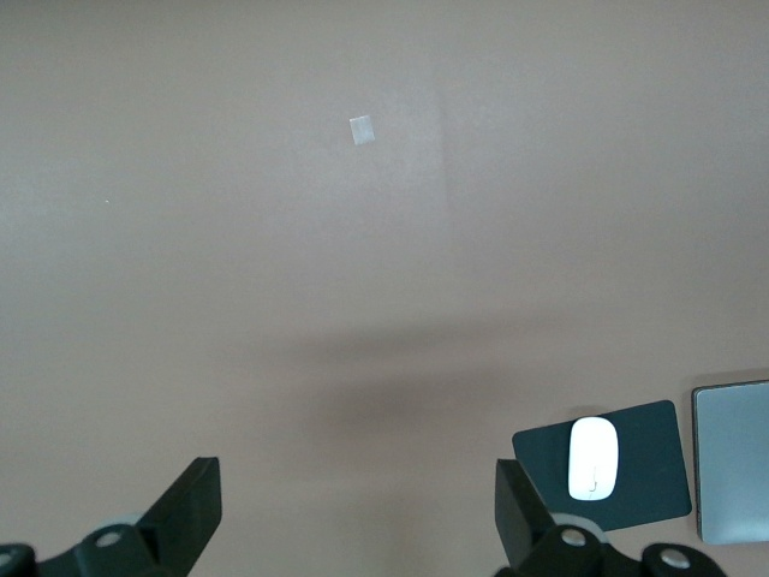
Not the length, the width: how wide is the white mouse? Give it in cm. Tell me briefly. Probably around 5.9 cm.
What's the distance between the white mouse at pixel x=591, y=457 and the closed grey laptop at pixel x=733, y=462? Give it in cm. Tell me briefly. Roughly 18.2 cm in a straight line.
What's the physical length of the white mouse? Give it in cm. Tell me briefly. It's 10.8 cm long.
